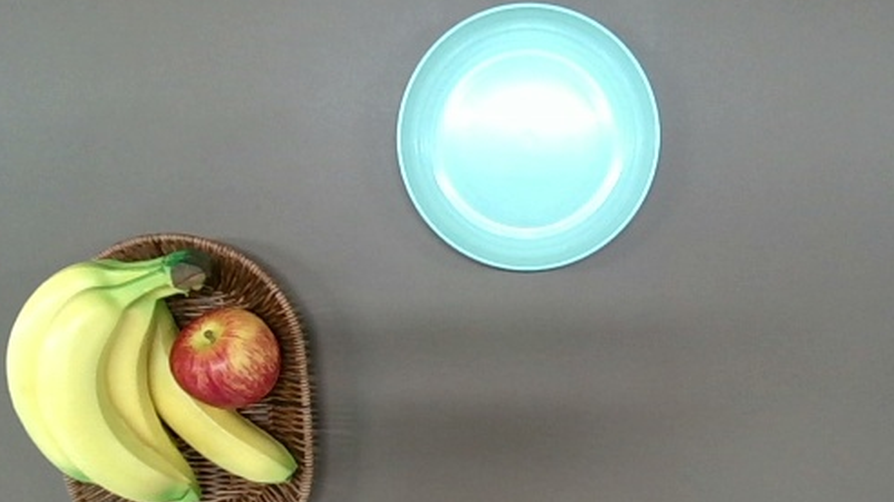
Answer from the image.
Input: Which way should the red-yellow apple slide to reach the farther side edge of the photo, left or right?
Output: Right.
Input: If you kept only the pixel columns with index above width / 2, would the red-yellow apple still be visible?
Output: No.
